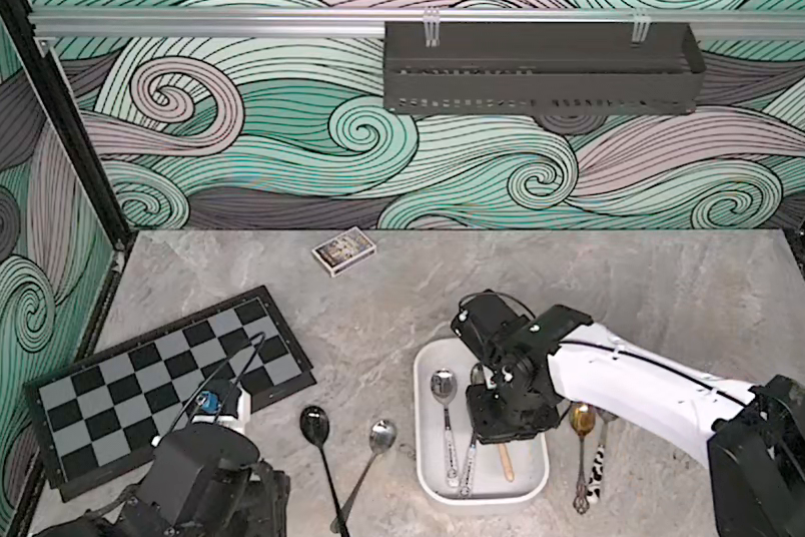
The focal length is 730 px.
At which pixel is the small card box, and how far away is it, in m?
(340, 251), 1.191 m
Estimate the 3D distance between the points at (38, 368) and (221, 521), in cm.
66.3
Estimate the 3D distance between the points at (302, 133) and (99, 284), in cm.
43.7
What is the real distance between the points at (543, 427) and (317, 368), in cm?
37.5
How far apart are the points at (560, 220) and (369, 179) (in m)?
0.34
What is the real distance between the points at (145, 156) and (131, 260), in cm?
17.5
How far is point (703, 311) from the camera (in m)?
1.14
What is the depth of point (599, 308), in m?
1.15
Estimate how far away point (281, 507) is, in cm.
62.9
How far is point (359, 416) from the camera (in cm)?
101.4
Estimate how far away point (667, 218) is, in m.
1.26
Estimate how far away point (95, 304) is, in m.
1.21
